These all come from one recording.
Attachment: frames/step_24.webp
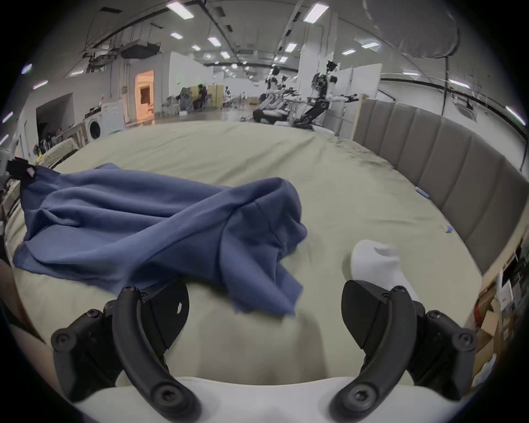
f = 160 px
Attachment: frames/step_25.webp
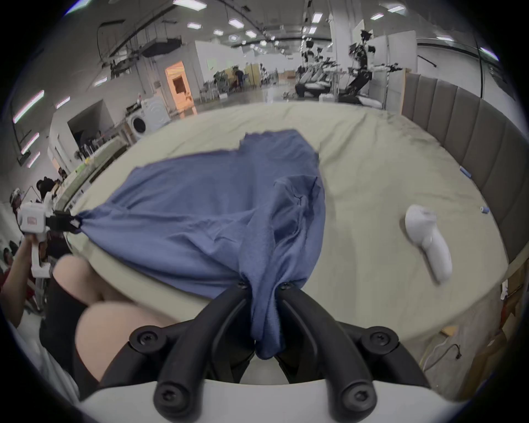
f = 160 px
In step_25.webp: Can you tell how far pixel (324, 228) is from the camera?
Depth: 20.7 cm.
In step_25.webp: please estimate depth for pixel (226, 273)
I'd say 15.0 cm.
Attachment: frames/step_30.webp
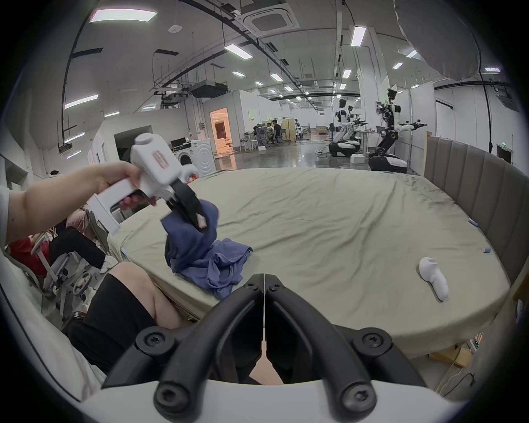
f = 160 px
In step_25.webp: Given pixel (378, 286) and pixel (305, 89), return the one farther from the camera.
It's pixel (305, 89).
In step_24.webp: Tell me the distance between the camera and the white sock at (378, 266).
12.5 cm, roughly.
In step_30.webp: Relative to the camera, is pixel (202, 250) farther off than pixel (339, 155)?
No.
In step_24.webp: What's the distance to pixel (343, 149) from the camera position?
I'd estimate 60.1 cm.
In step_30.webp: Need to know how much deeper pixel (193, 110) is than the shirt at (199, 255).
Pixel (193, 110) is 607.0 cm farther back.
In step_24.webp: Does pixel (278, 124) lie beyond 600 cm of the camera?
No.
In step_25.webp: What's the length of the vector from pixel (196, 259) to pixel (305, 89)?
Straight line: 418.8 cm.
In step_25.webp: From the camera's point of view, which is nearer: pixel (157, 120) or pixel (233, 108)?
Should be pixel (233, 108).
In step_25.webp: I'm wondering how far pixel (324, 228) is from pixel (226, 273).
14.0 cm or so.
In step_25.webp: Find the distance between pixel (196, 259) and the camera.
Pixel (196, 259) sits about 16.0 cm away.
